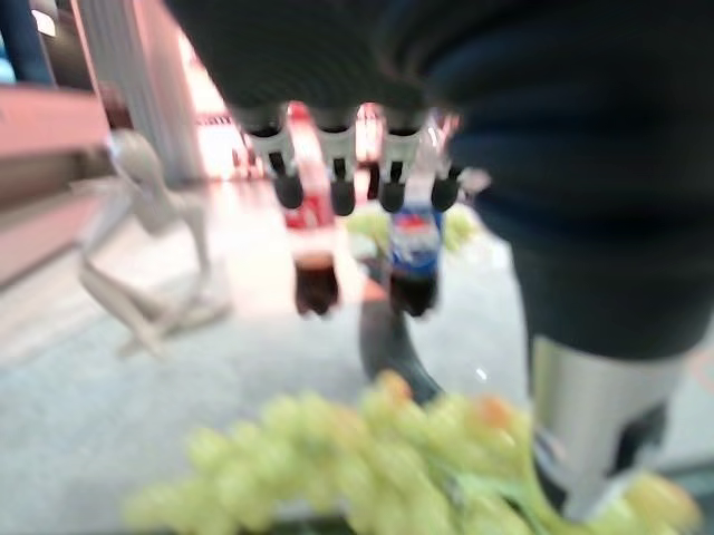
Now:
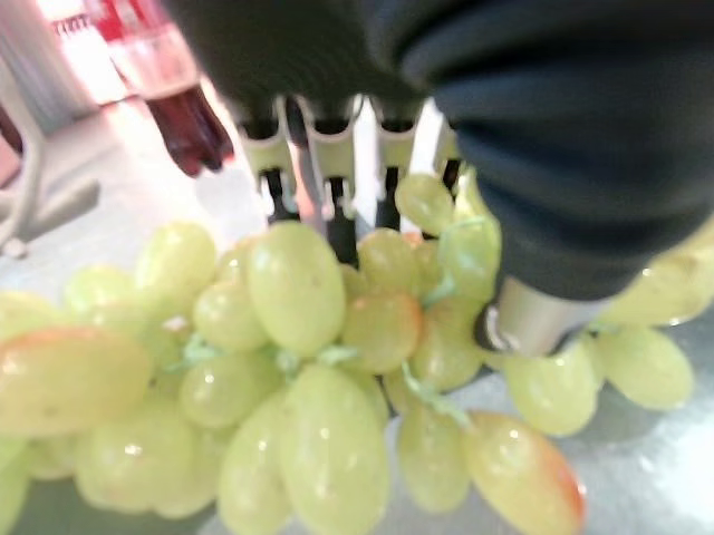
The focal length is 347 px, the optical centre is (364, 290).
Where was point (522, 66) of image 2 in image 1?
on the gripper
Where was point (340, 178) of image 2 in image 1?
moved
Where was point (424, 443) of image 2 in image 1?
out of view
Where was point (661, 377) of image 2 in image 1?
out of view
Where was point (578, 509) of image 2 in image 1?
out of view
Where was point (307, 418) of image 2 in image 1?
out of view
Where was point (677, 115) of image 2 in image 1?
on the gripper
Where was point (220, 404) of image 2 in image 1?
out of view
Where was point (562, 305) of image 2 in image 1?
on the gripper
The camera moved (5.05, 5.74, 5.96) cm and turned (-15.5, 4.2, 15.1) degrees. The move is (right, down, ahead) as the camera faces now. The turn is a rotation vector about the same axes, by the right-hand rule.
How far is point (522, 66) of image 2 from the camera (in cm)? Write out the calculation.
In image 1: it moves with the camera, so can't triangulate
Estimated depth ≈ 4.4 cm
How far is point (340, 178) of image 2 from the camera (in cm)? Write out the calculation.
In image 1: it moved, so can't triangulate
Estimated depth ≈ 13.9 cm
